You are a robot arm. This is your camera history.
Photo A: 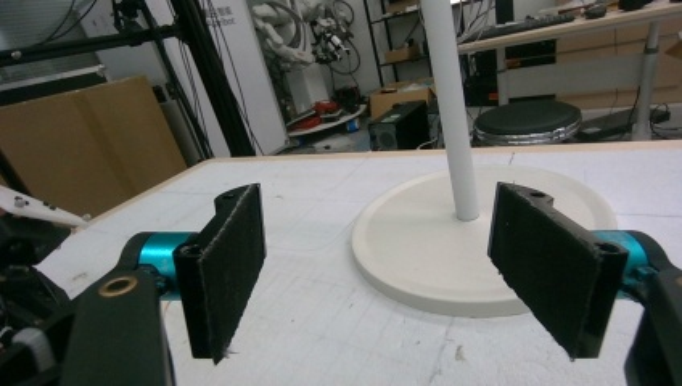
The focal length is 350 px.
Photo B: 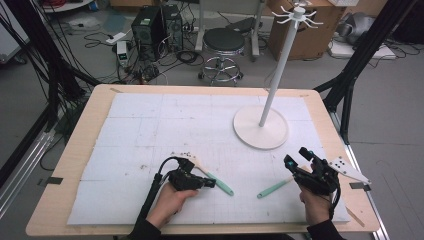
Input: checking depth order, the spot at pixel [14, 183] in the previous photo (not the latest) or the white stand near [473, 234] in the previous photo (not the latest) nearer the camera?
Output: The white stand near [473, 234] in the previous photo (not the latest) is closer to the camera.
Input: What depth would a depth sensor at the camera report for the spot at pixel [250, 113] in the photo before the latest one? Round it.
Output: It's roughly 2.5 m from the lens.
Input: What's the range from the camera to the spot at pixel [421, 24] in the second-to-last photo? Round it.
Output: The spot at pixel [421, 24] in the second-to-last photo sits about 3.0 m away.
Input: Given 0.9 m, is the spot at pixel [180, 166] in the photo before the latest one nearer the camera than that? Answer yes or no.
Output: no
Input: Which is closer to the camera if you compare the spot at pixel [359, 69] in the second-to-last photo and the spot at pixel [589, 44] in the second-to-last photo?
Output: The spot at pixel [589, 44] in the second-to-last photo.
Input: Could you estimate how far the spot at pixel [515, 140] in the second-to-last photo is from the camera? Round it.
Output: I'd estimate 1.0 m.
